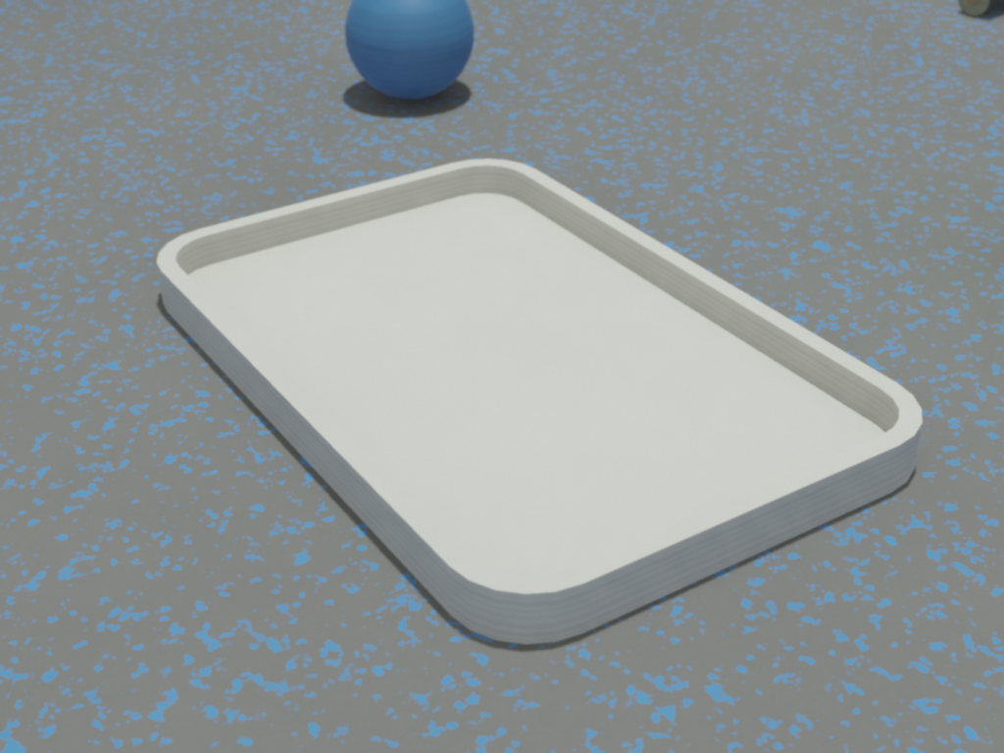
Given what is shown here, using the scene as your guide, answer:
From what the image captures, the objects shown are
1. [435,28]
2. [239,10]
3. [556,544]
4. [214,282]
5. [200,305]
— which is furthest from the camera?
[239,10]

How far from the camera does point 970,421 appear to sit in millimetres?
316

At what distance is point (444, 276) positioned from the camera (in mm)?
370

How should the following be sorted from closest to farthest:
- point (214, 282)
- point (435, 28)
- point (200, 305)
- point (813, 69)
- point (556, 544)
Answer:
1. point (556, 544)
2. point (200, 305)
3. point (214, 282)
4. point (435, 28)
5. point (813, 69)

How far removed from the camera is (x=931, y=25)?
548 mm

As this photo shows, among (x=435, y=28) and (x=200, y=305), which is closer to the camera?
(x=200, y=305)

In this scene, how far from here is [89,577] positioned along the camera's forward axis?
0.897 ft

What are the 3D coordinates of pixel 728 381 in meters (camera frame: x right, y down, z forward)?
(0.051, 0.001, 0.325)

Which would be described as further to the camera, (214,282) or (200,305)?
(214,282)

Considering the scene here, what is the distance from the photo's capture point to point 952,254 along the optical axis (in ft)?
1.26

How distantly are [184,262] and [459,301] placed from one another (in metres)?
0.07

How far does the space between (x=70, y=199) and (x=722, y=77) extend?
22.4 centimetres

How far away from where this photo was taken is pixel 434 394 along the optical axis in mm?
322

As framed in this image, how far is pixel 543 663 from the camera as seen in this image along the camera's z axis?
252 millimetres

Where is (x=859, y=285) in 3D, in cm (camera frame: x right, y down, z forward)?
(9.1, -2.3, 37.0)

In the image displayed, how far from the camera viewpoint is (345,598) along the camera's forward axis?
0.27 m

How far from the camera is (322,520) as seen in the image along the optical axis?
0.944 ft

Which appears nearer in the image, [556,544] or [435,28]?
[556,544]

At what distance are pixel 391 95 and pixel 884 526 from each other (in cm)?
25.7

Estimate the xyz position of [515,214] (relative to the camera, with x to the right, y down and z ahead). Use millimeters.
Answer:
(4, -45, 401)

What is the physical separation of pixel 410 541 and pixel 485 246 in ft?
0.44

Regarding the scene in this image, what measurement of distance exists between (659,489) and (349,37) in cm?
23.8

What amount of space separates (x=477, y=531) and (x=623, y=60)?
0.928 feet
